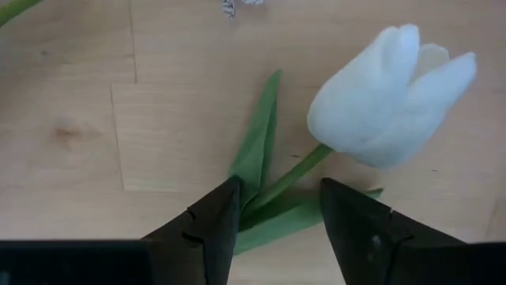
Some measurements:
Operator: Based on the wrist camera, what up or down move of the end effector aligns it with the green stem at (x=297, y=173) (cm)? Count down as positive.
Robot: -0.7
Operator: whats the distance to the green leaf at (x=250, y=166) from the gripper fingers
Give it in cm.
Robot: 1.6
